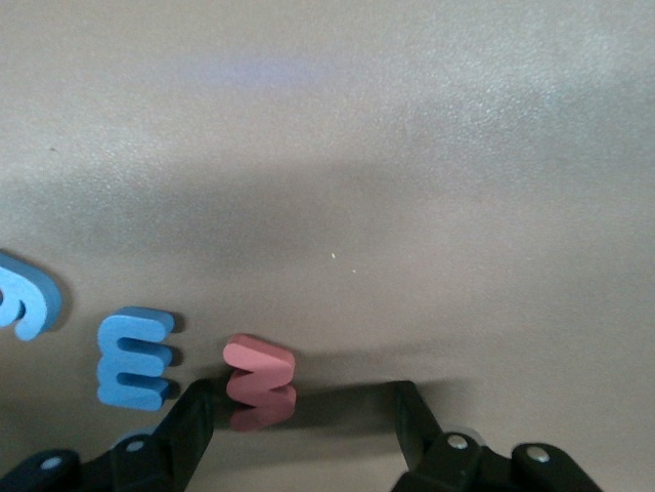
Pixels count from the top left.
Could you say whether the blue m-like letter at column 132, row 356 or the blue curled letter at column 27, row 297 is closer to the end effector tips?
blue m-like letter
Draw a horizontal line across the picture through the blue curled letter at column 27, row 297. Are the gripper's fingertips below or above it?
below
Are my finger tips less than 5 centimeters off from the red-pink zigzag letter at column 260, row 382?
yes
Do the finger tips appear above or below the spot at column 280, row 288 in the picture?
below
